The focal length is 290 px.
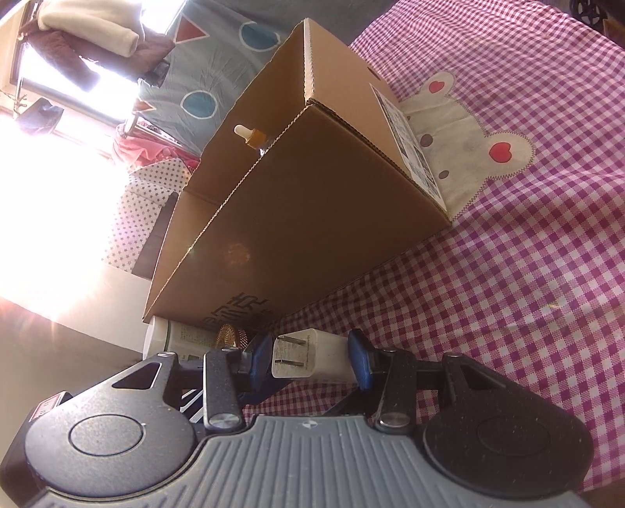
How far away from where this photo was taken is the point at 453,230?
153 millimetres

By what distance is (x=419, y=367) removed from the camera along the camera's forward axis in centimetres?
9.0

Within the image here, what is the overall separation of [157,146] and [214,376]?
1990 millimetres

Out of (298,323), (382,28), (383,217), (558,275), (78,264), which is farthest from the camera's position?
(78,264)

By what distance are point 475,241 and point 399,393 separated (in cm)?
10.7

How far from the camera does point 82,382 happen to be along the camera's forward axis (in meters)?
1.043

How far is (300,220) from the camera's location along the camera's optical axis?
0.148 metres

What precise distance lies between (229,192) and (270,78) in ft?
0.598

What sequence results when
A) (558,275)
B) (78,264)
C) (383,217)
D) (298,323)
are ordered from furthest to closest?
(78,264) > (298,323) > (383,217) > (558,275)

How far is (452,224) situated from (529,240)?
1.93 inches

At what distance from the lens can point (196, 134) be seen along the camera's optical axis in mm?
1556

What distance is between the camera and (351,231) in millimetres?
157

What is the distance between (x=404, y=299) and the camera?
16.6 cm

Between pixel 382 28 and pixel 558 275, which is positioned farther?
pixel 382 28

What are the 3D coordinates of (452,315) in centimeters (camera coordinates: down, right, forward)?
(2.5, 7.4, 13.8)

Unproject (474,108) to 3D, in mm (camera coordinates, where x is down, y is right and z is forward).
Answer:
(-113, 117, 161)

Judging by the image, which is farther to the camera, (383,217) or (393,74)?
(393,74)

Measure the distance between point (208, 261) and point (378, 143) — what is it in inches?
4.89

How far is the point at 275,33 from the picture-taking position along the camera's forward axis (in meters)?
1.066

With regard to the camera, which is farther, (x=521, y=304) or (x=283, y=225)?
(x=283, y=225)

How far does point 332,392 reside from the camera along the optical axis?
182 millimetres

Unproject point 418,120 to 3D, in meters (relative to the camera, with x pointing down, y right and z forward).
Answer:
(-0.119, 0.088, 0.206)

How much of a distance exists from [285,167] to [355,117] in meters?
0.038
